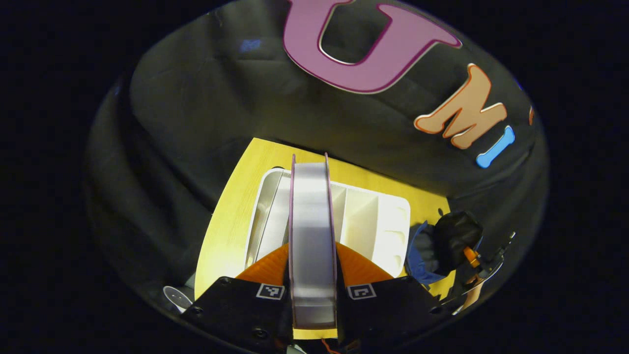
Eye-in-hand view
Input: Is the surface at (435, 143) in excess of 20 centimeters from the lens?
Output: yes
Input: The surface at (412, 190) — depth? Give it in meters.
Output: That's 0.671 meters.
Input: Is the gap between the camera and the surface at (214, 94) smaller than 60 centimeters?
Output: yes
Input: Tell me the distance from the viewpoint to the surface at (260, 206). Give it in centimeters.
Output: Close to 26.7 centimeters.
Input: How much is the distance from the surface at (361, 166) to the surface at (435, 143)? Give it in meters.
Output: I'd say 0.327 meters.
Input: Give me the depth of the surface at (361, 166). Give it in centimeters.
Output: It's about 63.8 centimeters away.
